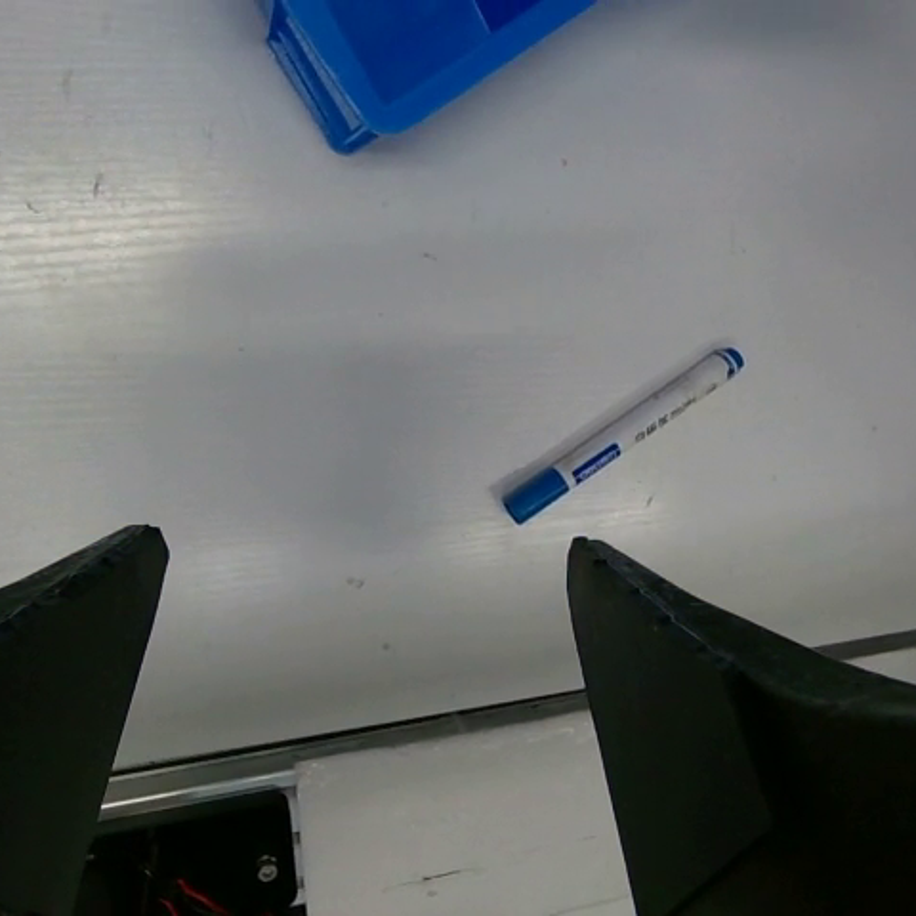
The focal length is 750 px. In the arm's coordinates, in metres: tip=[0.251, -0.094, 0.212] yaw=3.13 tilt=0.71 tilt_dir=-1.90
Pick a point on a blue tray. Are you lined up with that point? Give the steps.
Blue tray: at (329, 48)
Spot straight below the gripper: (265, 407)
Offset right in the image ≈ 0.016 m
Offset up in the image ≈ 0.126 m
Image right, in the arm's axes = (cos(yaw), sin(yaw)) = (cos(3.13), sin(3.13)) = (-1.000, 0.012)
Image up, in the arm's axes = (-sin(yaw), cos(yaw)) = (-0.012, -1.000)
Move = offset right · image right + offset up · image up = 0.016 · (-1.000, 0.012) + 0.126 · (-0.012, -1.000) = (-0.018, -0.126) m
Goal = tip + move = (0.251, -0.094) + (-0.018, -0.126) = (0.233, -0.220) m
Length of the move = √((-0.018)² + (-0.126)²) = 0.127 m
Lined up (within 0.02 m)? 0.127 ≥ 0.02, so no
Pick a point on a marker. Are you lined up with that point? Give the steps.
Marker: at (720, 367)
Spot straight below the gripper: (265, 407)
Offset right in the image ≈ 0.229 m
Offset up in the image ≈ 0.016 m
Image right, in the arm's axes = (cos(yaw), sin(yaw)) = (cos(3.13), sin(3.13)) = (-1.000, 0.012)
Image up, in the arm's axes = (-sin(yaw), cos(yaw)) = (-0.012, -1.000)
Move = offset right · image right + offset up · image up = 0.229 · (-1.000, 0.012) + 0.016 · (-0.012, -1.000) = (-0.229, -0.013) m
Goal = tip + move = (0.251, -0.094) + (-0.229, -0.013) = (0.022, -0.107) m
Length of the move = √((-0.229)² + (-0.013)²) = 0.229 m
Lined up (within 0.02 m)? 0.229 ≥ 0.02, so no
